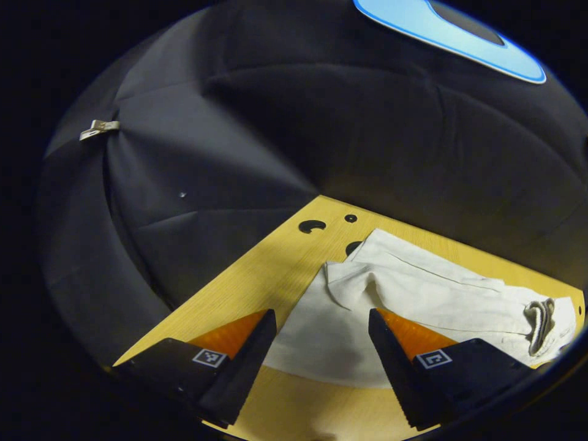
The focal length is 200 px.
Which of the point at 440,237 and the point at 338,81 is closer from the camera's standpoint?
the point at 338,81

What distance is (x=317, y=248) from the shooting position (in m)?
0.28

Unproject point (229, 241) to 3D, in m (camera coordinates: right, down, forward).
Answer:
(-0.158, 0.057, 0.462)

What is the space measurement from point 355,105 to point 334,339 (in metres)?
0.32

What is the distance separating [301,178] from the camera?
1.265ft

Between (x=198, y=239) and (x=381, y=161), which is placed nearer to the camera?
(x=381, y=161)

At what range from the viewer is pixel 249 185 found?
0.41 meters

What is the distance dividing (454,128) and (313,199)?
308mm

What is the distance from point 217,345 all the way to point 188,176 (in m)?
0.39

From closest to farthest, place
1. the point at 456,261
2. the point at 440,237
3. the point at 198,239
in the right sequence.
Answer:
the point at 456,261
the point at 440,237
the point at 198,239

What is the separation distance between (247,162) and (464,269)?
0.46 meters

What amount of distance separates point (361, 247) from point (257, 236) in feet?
0.86

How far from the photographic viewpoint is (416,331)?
0.286ft

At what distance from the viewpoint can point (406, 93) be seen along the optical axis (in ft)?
0.54

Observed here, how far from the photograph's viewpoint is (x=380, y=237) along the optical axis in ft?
0.95

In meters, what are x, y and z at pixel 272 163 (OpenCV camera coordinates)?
(-0.046, -0.128, 0.373)

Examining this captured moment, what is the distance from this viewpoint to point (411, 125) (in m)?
0.20

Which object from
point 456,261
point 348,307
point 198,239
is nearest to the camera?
point 348,307

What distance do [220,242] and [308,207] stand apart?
240 mm

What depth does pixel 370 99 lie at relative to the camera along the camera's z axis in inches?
7.82

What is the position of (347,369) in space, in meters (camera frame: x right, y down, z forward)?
(0.042, 0.157, 0.126)

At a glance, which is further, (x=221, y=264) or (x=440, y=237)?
(x=221, y=264)

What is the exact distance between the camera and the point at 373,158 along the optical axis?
0.27m
